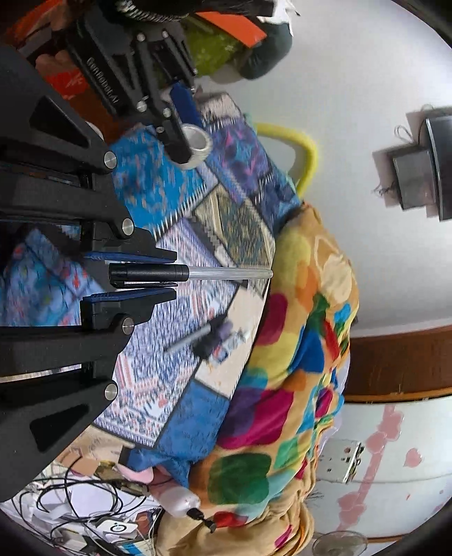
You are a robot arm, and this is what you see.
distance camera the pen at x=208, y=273 144 millimetres
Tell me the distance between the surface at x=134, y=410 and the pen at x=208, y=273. 220 millimetres
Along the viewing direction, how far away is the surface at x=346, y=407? 1389 millimetres
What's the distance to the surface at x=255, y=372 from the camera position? 414 millimetres
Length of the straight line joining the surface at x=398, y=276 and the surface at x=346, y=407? 1267 millimetres
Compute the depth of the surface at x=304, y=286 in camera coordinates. 529 millimetres
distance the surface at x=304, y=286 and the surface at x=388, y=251 1377 millimetres
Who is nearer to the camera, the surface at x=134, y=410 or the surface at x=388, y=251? the surface at x=134, y=410
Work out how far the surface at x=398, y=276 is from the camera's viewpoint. 1440 millimetres
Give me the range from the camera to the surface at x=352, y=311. 734 millimetres
